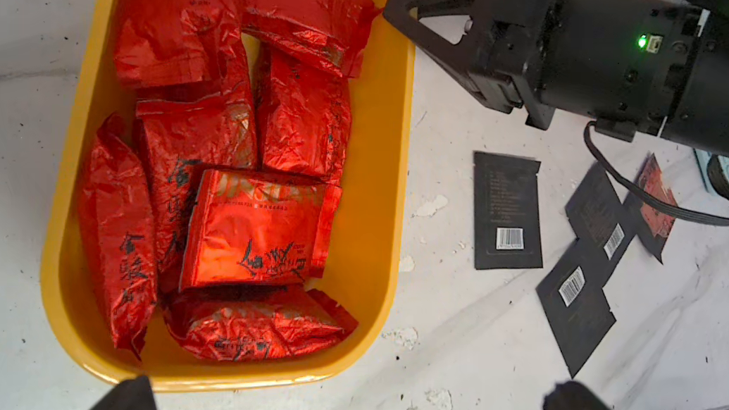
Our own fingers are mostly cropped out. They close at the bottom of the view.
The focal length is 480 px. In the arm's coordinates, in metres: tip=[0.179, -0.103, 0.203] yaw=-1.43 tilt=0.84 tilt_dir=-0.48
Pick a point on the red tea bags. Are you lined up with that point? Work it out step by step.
Red tea bags: at (256, 227)
Where the gripper would land if it went straight down: (184, 312)
Error right in the picture ≈ 0.034 m
Error up in the picture ≈ 0.036 m
Picture right, in the arm's axes = (cos(yaw), sin(yaw)) = (cos(-1.43), sin(-1.43)) = (0.140, -0.990)
Picture up, in the arm's axes = (-sin(yaw), cos(yaw)) = (0.990, 0.140)
Move = error right * picture right + error up * picture up = 0.034 * (0.140, -0.990) + 0.036 * (0.990, 0.140) = (0.040, -0.029) m
New position = tip + move = (0.179, -0.103) + (0.040, -0.029) = (0.219, -0.132) m
Length of the move = sqrt(0.040^2 + (-0.029)^2) = 0.049 m
Lined up (within 0.02 m)? 0.049 >= 0.02, so no
